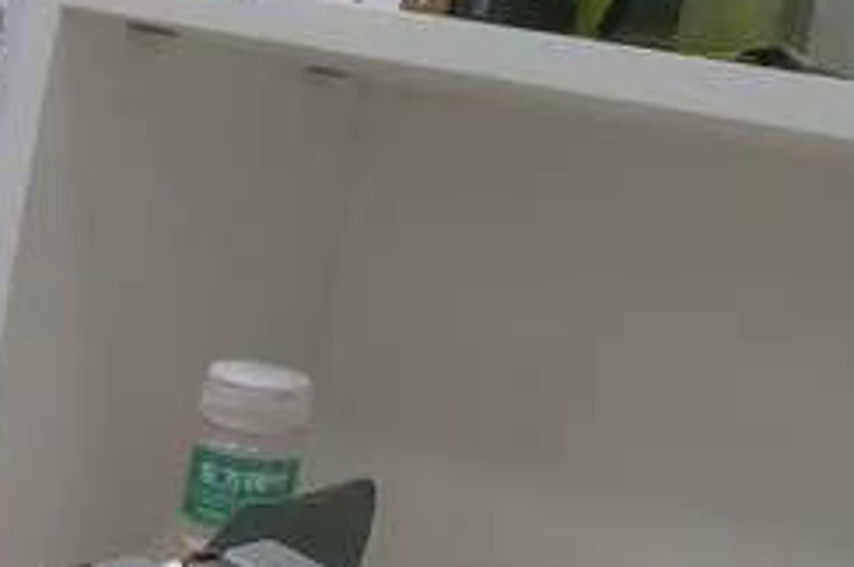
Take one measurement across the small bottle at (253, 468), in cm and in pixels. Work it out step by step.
True size ~ 3.9 cm
Edges: (194, 453), (295, 479)
Size in pixels = sqrt((295 - 194)**2 + (479 - 453)**2) = 104 px
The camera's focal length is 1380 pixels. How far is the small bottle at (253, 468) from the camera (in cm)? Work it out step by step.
Depth = focal length * true size / size in pixels = 1380 * 3.9 / 104 = 51.8 cm
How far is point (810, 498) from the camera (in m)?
0.66
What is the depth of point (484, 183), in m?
0.72
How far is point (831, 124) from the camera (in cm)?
42.7
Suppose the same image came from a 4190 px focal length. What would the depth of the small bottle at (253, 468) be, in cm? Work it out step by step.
Depth = focal length * true size / size in pixels = 4190 * 3.9 / 104 = 157.1 cm
